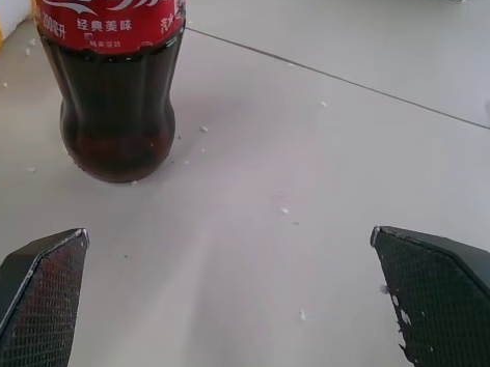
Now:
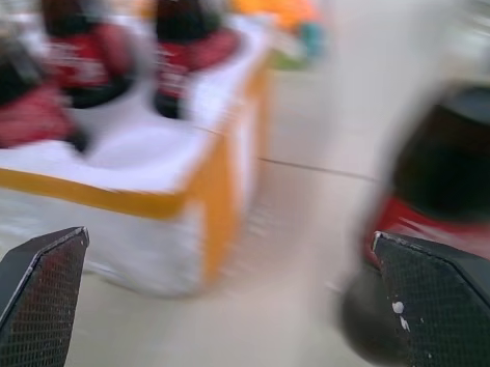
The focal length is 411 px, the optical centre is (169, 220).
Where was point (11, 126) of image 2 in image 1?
out of view
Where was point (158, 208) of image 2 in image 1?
out of view
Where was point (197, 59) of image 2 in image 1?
out of view
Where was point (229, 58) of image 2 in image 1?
out of view
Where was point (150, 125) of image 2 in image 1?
out of view
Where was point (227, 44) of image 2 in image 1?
out of view
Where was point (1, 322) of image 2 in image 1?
on the gripper
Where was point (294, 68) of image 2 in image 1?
out of view
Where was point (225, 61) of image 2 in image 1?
out of view
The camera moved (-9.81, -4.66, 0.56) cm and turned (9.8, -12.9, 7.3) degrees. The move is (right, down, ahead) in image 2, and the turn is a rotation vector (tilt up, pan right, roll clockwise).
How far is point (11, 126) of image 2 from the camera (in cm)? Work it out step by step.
Same point in image 1: out of view, so can't triangulate
Depth by eye ≈ 21.1 cm
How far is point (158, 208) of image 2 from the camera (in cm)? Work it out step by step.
Same point in image 1: out of view, so can't triangulate
Depth by eye ≈ 17.4 cm
